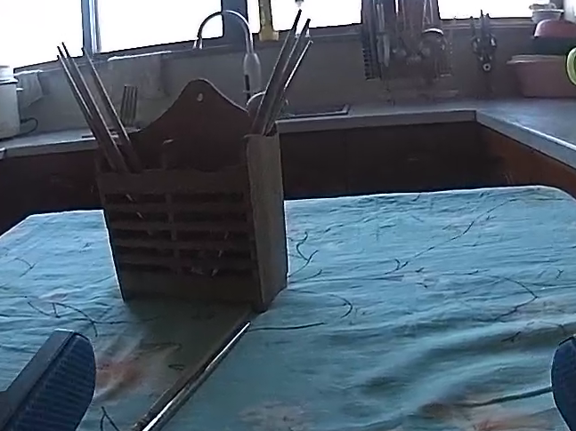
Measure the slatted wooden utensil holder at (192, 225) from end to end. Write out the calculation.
True size: about 18.6 cm
Edge pixels: (184, 88), (197, 300)
Size in pixels = sqrt((197 - 184)^2 + (300 - 88)^2) = 212 px
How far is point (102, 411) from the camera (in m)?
0.284
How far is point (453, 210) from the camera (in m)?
0.653
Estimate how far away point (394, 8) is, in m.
1.730
